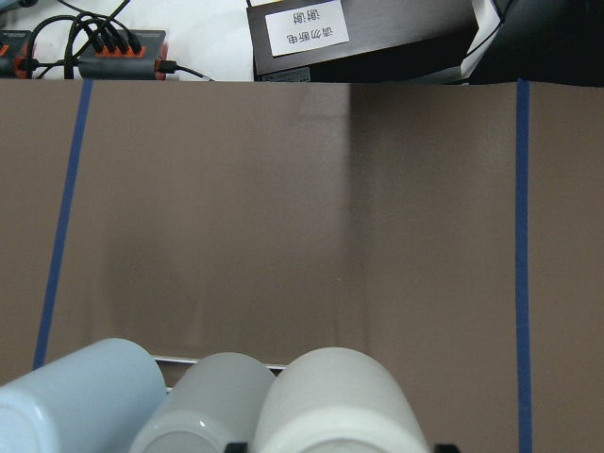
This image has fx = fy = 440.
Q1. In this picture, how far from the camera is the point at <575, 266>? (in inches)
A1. 13.9 inches.

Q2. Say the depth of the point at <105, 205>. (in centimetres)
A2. 39.5 centimetres.

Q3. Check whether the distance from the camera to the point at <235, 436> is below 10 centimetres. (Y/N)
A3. N.

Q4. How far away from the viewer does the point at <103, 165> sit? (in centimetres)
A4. 40.2 centimetres.

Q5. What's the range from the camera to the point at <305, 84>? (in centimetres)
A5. 40.0 centimetres.

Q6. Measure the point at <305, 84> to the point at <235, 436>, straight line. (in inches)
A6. 12.0 inches.

